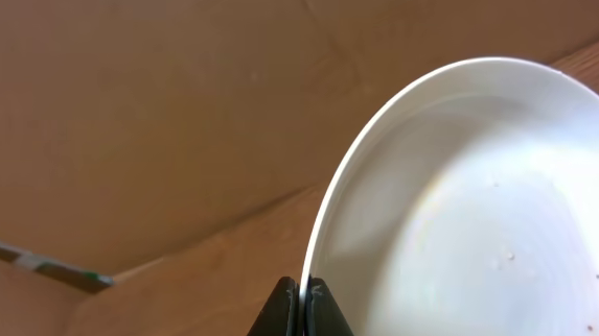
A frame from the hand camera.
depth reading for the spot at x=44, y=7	34.7 cm.
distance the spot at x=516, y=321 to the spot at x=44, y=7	46.2 cm.
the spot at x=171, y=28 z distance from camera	37.2 cm.
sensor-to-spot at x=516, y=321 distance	12.1 cm.
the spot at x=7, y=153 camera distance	49.2 cm.
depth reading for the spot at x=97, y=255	73.0 cm.
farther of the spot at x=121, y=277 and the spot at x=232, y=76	The spot at x=121, y=277.
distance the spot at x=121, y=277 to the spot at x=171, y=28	66.4 cm.
